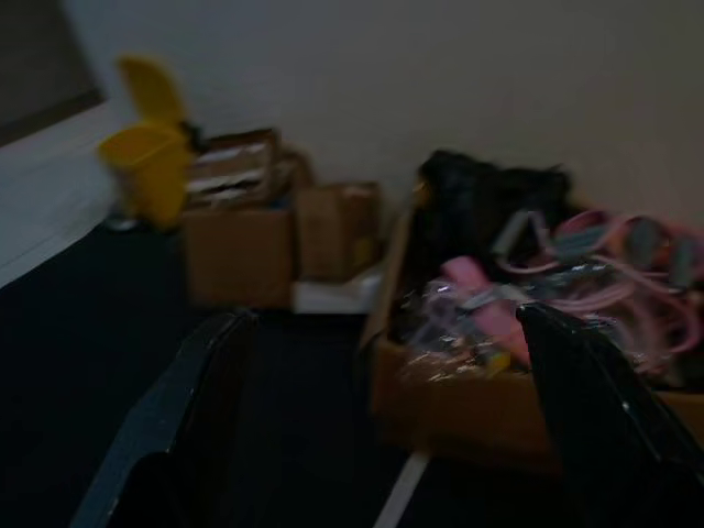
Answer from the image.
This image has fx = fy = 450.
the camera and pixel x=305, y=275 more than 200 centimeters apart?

No.

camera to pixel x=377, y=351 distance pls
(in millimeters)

688 millimeters.

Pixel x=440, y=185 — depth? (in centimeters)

86.3 centimeters.

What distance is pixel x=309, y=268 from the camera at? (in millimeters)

1058 millimeters.

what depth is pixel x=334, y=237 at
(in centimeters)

101.0 centimeters.

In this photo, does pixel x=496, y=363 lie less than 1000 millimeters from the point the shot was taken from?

Yes.

